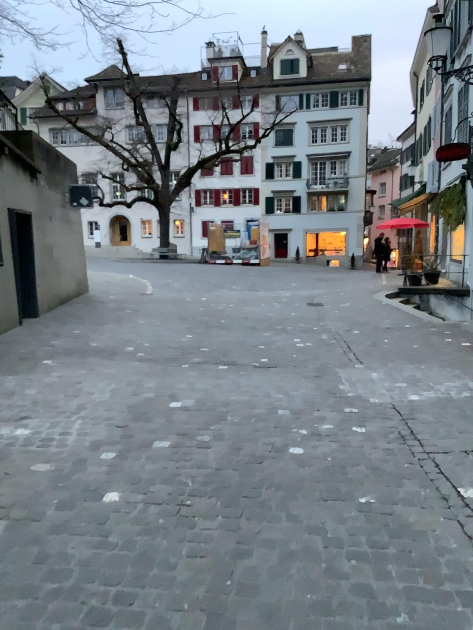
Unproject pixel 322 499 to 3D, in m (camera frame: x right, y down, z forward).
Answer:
(0.45, 1.00, 2.73)

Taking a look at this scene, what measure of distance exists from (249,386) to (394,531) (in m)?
2.51

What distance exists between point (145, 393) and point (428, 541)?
2765 mm

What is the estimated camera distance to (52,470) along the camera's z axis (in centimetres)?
301

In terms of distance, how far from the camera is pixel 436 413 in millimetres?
4184

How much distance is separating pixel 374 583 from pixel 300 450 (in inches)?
53.1

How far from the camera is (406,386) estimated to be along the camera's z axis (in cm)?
493

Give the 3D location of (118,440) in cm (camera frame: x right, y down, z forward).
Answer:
(-78, 88, 348)

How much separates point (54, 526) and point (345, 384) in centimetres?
319

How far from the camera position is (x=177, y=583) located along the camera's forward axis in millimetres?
2041

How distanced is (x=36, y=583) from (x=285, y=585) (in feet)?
3.14

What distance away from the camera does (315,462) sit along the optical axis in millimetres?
3207

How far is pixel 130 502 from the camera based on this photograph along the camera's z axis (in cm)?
266

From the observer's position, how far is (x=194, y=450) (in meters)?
3.35

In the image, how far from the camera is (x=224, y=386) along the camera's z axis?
484 cm

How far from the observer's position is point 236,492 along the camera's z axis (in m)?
2.80

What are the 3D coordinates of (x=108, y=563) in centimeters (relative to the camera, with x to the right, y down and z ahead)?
(-52, 105, 215)
